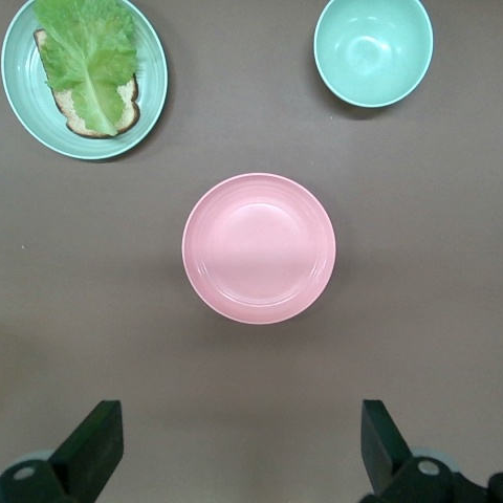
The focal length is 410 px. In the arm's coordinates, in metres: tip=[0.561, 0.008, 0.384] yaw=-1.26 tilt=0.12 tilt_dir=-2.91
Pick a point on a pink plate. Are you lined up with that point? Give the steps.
Pink plate: at (259, 248)
Going straight down, the gripper lands at: (263, 242)
Gap right in the image ≈ -0.006 m
Gap up in the image ≈ -0.008 m
Image right, in the arm's axes = (cos(yaw), sin(yaw)) = (cos(-1.26), sin(-1.26)) = (0.306, -0.952)
Image up, in the arm's axes = (-sin(yaw), cos(yaw)) = (0.952, 0.306)
Move = gap right · image right + gap up · image up = -0.006 · (0.306, -0.952) + (-0.008) · (0.952, 0.306) = (-0.009, 0.003) m
Goal = tip + move = (0.561, 0.008) + (-0.009, 0.003) = (0.552, 0.011) m
Length of the move = √((-0.009)² + 0.003²) = 0.009 m
Lined up (within 0.02 m)? 0.009 < 0.02, so yes
